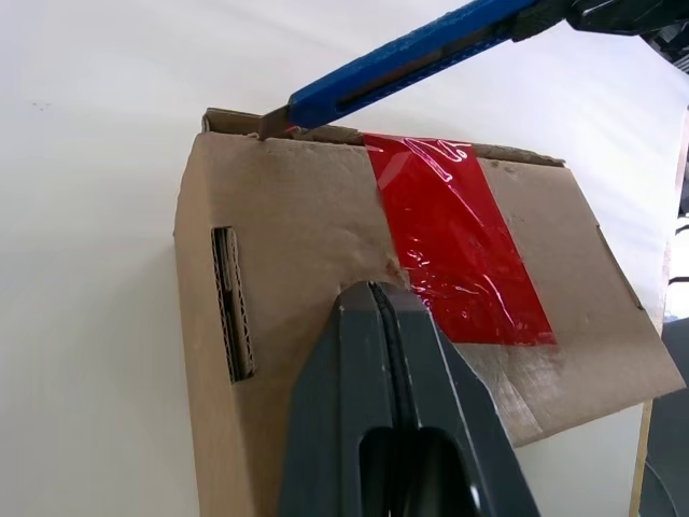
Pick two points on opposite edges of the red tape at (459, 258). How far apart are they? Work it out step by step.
Actual size: about 6.9 cm
Endpoints: (407, 138), (496, 343)
Apparent size = sqrt((496 - 407)^2 + (343 - 138)^2) = 223 px
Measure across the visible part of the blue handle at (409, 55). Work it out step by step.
Actual size: about 1.0 cm
Endpoints: (401, 37), (421, 79)
Apparent size = sqrt((421 - 401)^2 + (79 - 37)^2) = 47 px
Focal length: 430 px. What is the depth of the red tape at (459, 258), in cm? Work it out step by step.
Depth = focal length * actual size / apparent size = 430 * 6.9 / 223 = 13.3 cm
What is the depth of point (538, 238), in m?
0.140
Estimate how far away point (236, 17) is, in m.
0.207
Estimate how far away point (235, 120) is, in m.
0.115
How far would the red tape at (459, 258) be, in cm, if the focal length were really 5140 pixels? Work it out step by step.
Depth = focal length * actual size / apparent size = 5140 * 6.9 / 223 = 159.0 cm
